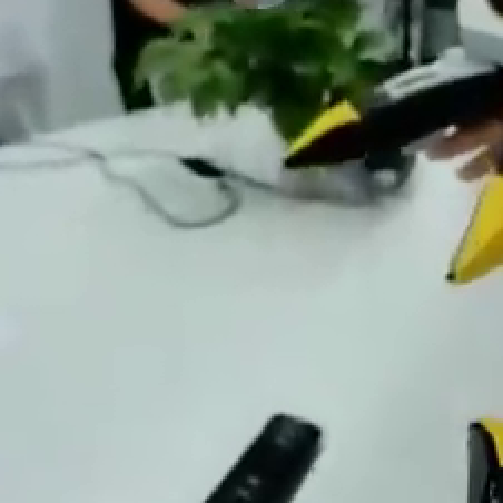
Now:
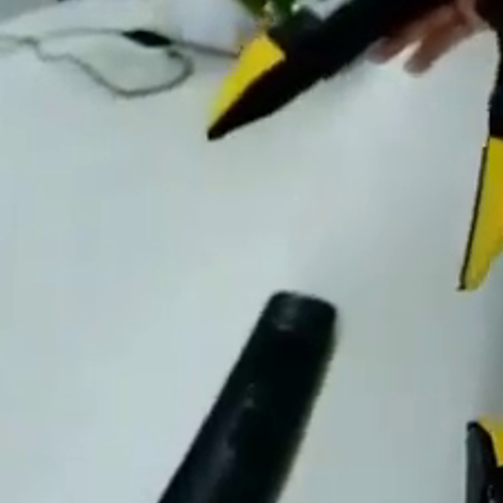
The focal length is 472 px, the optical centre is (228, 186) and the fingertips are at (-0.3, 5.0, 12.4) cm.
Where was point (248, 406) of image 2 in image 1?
[240, 494]
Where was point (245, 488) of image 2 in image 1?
out of view
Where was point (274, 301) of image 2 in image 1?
[273, 421]
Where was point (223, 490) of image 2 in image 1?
out of view
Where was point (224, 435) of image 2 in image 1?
out of view
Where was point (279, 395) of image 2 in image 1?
[265, 489]
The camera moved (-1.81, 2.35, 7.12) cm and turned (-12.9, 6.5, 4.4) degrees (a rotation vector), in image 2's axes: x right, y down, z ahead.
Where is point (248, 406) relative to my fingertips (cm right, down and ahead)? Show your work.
Same point in image 1: (240, 494)
Lens distortion: too large to triangulate
Depth by eye ≈ 19.0 cm
Right of the camera ≈ 0.9 cm
Down from the camera ≈ 9.6 cm
Offset = (right, down, depth) - fingertips = (0.9, 9.6, 19.0) - (-0.3, 5.0, 12.4) = (1.2, 4.6, 6.6) cm
If I closed now, would that point be between the fingertips? no
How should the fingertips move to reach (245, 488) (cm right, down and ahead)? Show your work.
Same point in image 1: out of view, so can't triangulate
Depth by eye ≈ 15.8 cm
Right of the camera ≈ 0.7 cm
Down from the camera ≈ 11.9 cm
Offset = (right, down, depth) - fingertips = (0.7, 11.9, 15.8) - (-0.3, 5.0, 12.4) = (1.0, 6.9, 3.4) cm
If I closed now, would that point be between the fingertips? no
